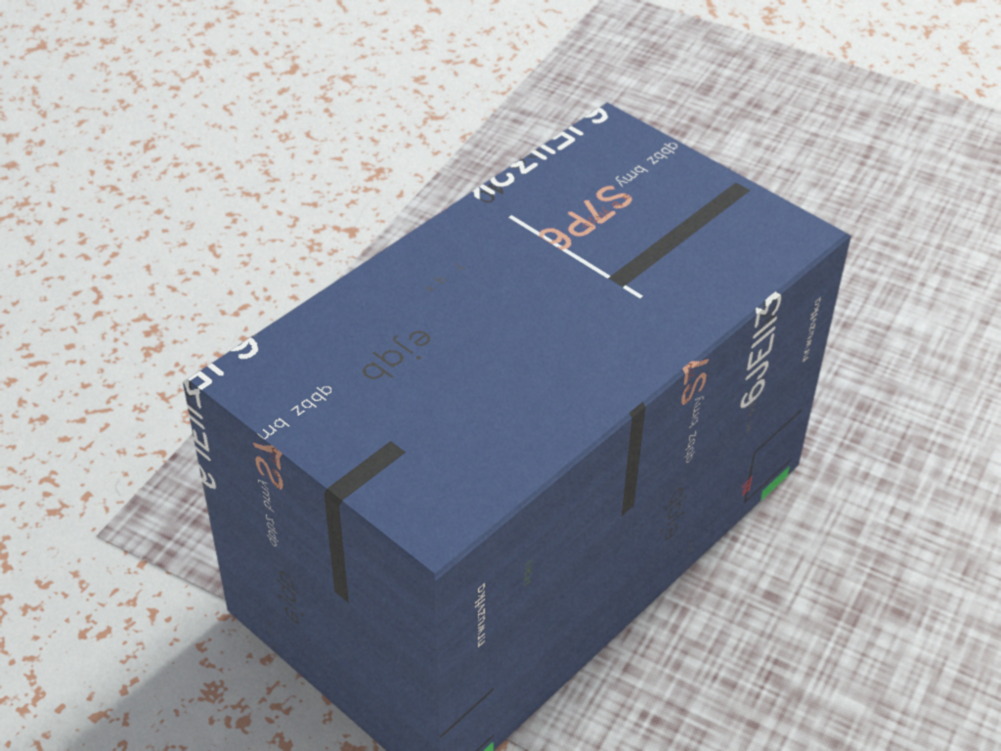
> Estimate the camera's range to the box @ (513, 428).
28.0cm.
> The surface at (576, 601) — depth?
30.9cm.
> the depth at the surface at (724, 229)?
31.9cm.
